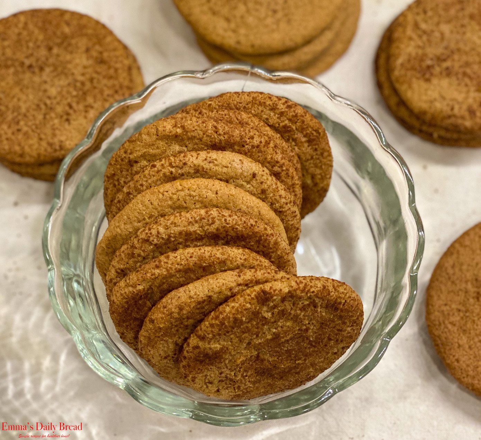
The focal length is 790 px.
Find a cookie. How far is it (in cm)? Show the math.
Position in the image: (197, 140)
Endpoints: (114, 153), (286, 147)
Apparent size = √((286 − 114)² + (153 − 147)²) = 172 px
Real size ≈ 7.7 cm
Depth = focal length × real size ÷ apparent size = 790 × 7.7 ÷ 172 = 35.4 cm
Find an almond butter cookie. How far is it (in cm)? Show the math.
Position in the image: (219, 171)
Endpoints: (135, 175), (292, 197)
Apparent size = √((292 − 135)² + (197 − 175)²) = 159 px
Real size ≈ 7.0 cm
Depth = focal length × real size ÷ apparent size = 790 × 7.0 ÷ 159 = 34.8 cm
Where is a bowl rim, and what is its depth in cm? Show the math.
Position in the image: (272, 77)
Endpoints: (50, 207), (417, 282)
Apparent size = √((417 − 50)² + (282 − 207)²) = 375 px
Real size ≈ 18.5 cm
Depth = focal length × real size ÷ apparent size = 790 × 18.5 ÷ 375 = 39.0 cm
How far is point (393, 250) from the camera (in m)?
0.415
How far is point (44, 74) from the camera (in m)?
0.464
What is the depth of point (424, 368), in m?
0.447
